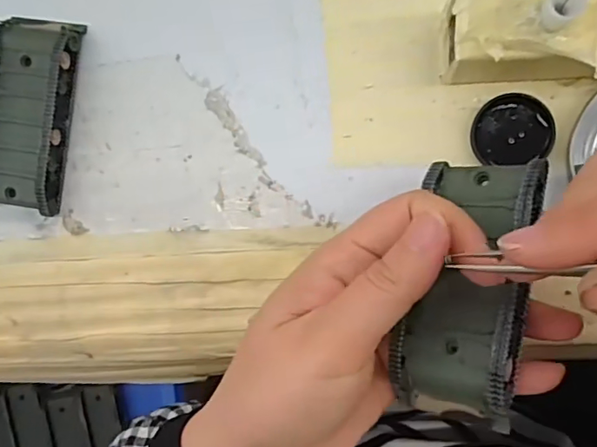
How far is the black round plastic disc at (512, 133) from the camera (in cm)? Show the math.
Edge pixels: (470, 130), (556, 130)
Physical size ≈ 4.0 cm
Apparent size = 556 − 470 = 86 px
Focal length ≈ 530 px
Distance = focal length × physical size / apparent size = 530 × 4.0 / 86 = 24.7 cm
